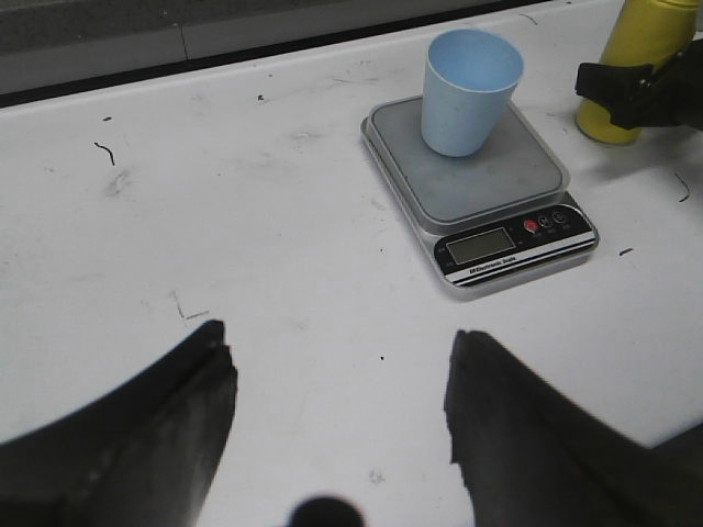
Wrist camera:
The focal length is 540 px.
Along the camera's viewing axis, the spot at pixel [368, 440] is 0.37 m out.
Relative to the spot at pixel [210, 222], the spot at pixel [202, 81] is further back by 0.10 m.
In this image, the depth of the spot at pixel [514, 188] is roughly 0.46 m.
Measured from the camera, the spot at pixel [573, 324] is 0.43 m away.
